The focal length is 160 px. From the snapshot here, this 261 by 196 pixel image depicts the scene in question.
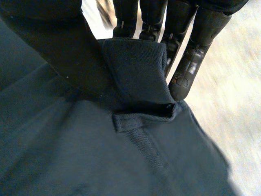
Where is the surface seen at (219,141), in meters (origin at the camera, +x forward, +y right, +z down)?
(0.532, 0.302, 0.151)

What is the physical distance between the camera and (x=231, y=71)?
2.022 ft

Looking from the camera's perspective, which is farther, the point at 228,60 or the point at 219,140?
the point at 228,60

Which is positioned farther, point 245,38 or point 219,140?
point 245,38

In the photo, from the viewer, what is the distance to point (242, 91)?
0.567 metres

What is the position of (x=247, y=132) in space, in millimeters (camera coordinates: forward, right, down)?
(509, 377, 113)

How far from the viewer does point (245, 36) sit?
65.2 centimetres

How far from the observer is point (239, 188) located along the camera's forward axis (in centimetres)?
45.9

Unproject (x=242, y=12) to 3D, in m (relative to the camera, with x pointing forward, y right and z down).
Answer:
(0.710, 0.506, -0.376)

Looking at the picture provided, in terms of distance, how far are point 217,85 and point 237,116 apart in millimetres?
135

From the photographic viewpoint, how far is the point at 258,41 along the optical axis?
62.2 cm

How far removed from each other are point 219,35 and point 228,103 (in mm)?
330

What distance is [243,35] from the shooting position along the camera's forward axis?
0.659 meters

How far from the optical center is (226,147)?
51.5 centimetres

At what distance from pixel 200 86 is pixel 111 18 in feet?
1.445

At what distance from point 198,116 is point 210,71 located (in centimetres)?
19.9

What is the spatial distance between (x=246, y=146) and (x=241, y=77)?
25.1 centimetres

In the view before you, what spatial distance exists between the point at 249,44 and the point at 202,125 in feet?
1.246

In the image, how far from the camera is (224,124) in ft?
1.798

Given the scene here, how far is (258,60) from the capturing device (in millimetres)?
590
